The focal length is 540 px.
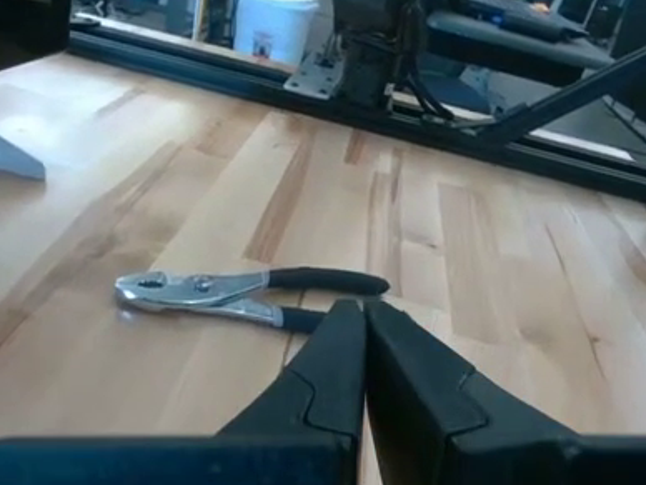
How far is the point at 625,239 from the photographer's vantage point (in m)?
0.474

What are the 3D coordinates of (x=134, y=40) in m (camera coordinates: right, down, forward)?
(-0.213, -0.227, 0.597)

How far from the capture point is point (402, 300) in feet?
1.067

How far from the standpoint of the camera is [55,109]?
44.5cm

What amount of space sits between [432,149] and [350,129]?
0.087 metres

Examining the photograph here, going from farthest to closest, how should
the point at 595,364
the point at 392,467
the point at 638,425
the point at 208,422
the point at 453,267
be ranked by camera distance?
the point at 453,267, the point at 595,364, the point at 638,425, the point at 208,422, the point at 392,467

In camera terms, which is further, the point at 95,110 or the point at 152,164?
the point at 95,110

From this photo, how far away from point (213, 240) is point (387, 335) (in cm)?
26.0

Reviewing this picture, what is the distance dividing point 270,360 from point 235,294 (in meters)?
0.046

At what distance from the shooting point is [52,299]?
262 mm

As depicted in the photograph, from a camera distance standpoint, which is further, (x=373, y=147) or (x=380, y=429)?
(x=373, y=147)

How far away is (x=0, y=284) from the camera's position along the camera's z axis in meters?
0.262

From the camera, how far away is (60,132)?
0.412 m

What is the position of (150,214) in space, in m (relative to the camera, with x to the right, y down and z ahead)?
(-0.111, -0.018, 0.345)

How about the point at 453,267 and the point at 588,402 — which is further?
the point at 453,267

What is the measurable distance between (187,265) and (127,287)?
0.042 metres

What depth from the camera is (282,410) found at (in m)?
0.063

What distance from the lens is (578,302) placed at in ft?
1.205

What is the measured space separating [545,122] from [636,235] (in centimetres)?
14.1

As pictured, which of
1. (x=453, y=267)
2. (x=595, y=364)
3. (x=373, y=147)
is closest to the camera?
(x=595, y=364)

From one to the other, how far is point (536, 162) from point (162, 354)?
0.446 metres

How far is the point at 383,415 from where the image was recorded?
0.087 metres

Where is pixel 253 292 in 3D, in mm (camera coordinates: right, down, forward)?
(-38, 27, 298)
